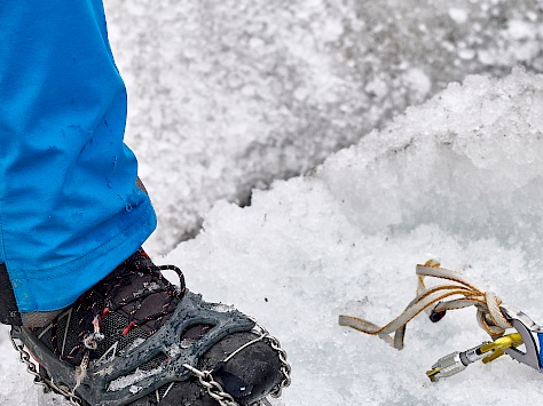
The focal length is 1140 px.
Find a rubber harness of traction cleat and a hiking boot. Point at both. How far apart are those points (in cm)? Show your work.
Rubber harness of traction cleat: pixel (118, 368), depth ≈ 99.9 cm
Hiking boot: pixel (149, 352), depth ≈ 99.8 cm
Gap in the image plane ≈ 3.1 cm
Depth gap = 99.9 - 99.8 = 0.1 cm
Straight-line distance = √(gap in the image plane² + depth gap²) = √(3.1² + 0.1²) = 3.1 cm
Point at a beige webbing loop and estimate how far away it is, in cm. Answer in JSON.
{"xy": [438, 305], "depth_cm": 110.3}
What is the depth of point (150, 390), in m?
0.986
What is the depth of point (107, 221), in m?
1.028
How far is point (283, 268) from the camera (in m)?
1.262
